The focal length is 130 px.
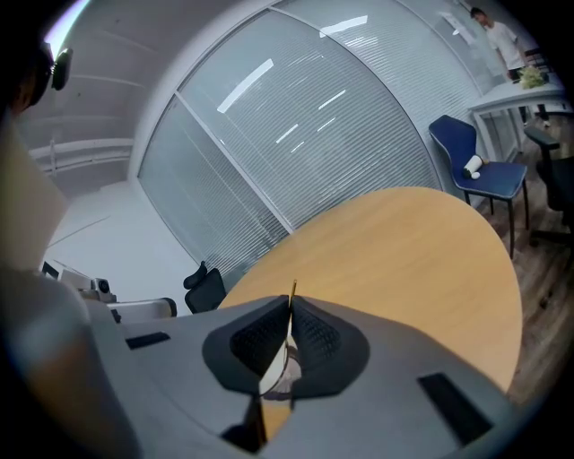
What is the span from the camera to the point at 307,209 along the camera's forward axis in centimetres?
86.4

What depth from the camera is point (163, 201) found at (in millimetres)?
1057

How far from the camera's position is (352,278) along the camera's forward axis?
24.4 cm

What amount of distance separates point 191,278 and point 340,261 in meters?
1.37

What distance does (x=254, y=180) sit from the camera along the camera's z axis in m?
0.86

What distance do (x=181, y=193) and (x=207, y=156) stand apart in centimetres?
43.2

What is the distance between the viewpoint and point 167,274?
1.04m

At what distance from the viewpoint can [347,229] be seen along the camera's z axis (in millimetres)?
425

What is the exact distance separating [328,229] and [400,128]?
784mm

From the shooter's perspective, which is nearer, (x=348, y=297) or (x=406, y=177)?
(x=348, y=297)

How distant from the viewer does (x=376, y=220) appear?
0.34m

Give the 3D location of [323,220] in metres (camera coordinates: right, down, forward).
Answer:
(0.172, -0.043, 0.669)

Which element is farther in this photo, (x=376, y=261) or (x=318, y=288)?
(x=318, y=288)

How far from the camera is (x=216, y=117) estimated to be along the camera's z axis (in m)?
0.72

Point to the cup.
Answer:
[280,373]

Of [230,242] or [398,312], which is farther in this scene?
[230,242]

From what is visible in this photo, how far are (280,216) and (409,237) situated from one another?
75.7 centimetres

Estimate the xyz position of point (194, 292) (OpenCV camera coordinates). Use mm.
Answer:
(-898, 598, 1062)
